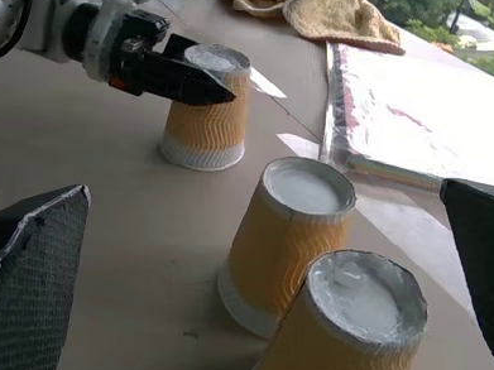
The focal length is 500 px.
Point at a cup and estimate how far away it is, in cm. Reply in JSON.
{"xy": [296, 220], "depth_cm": 25.3}
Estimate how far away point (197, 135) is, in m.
0.386
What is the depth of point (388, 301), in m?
0.207
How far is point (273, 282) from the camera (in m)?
0.267
